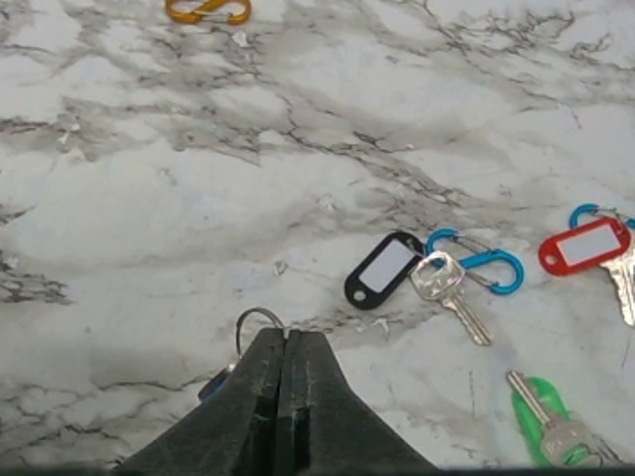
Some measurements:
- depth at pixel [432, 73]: 423 millimeters.
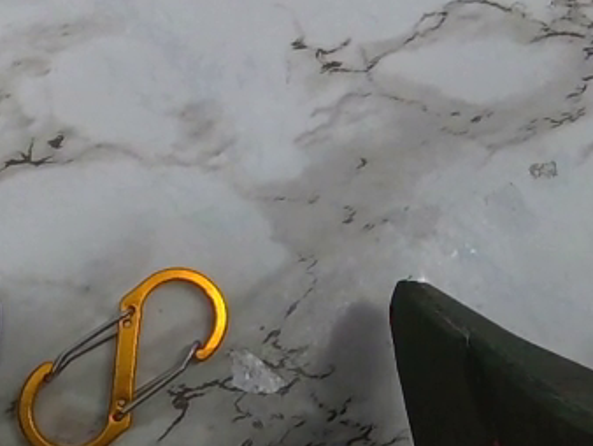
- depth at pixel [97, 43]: 168 millimeters.
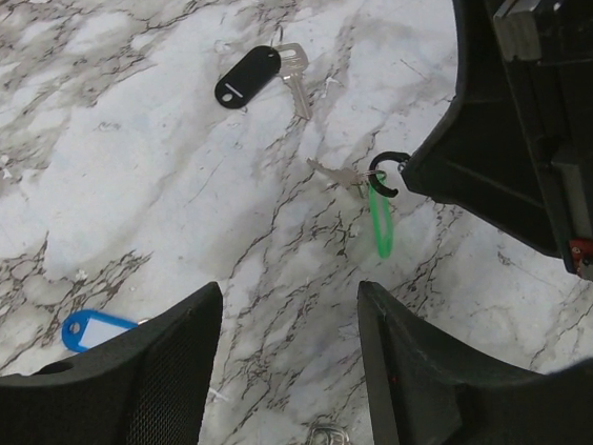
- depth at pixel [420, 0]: 277 millimeters.
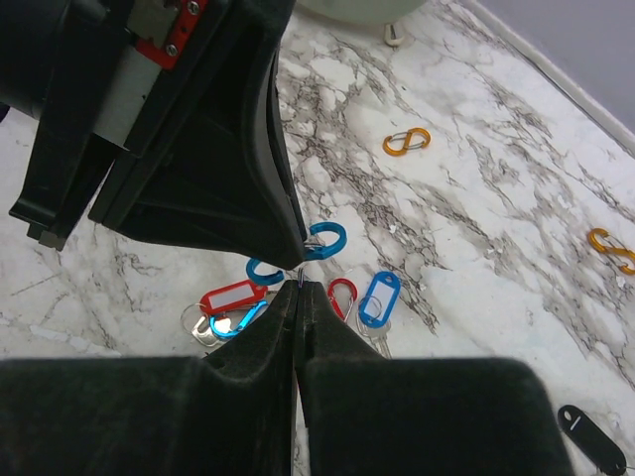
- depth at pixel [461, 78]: 450 millimeters.
